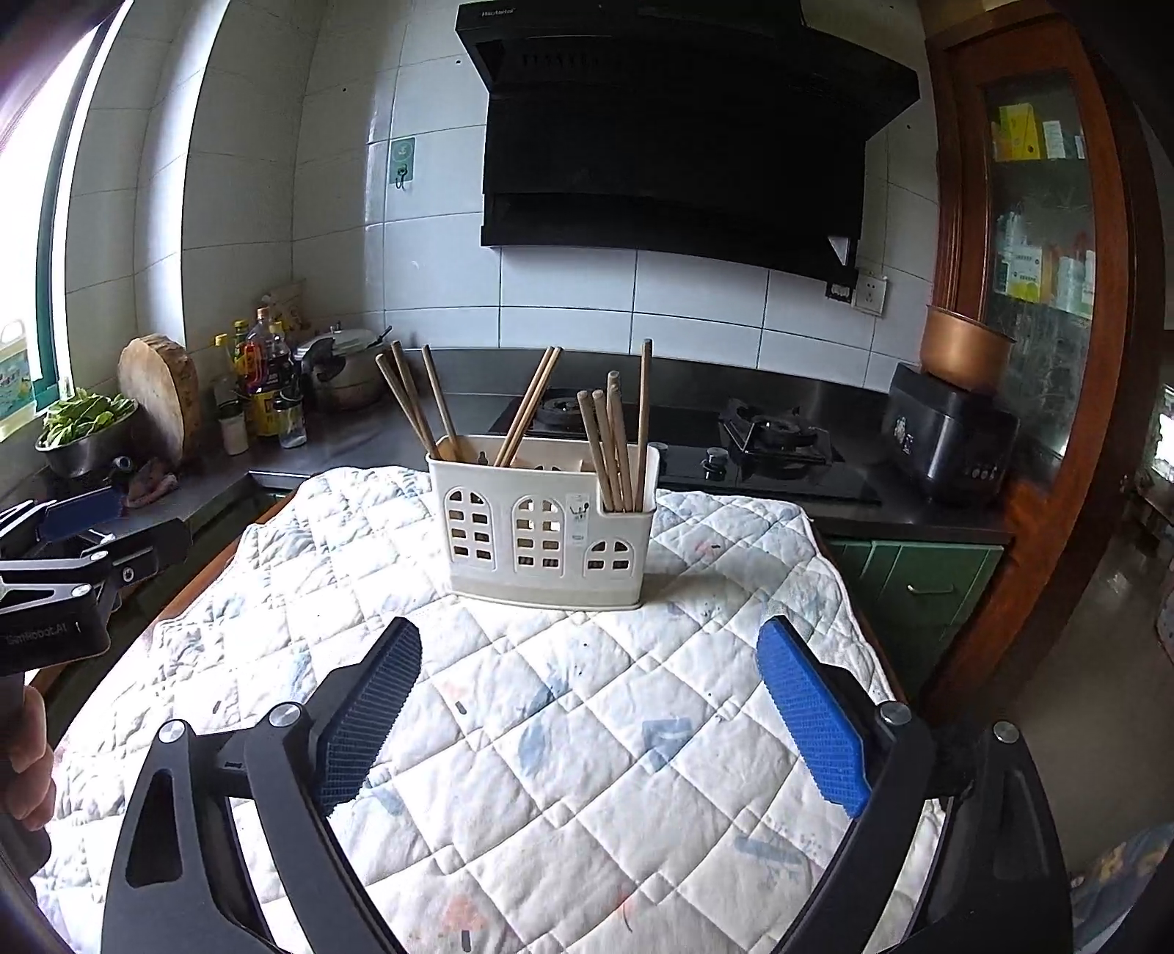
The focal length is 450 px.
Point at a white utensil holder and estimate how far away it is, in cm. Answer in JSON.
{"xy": [527, 538], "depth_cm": 38.5}
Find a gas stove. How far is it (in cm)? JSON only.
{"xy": [748, 452], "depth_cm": 84.0}
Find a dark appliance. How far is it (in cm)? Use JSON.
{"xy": [952, 439], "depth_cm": 64.4}
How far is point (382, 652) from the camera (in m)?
0.09
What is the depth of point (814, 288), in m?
0.95
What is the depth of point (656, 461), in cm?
39.7
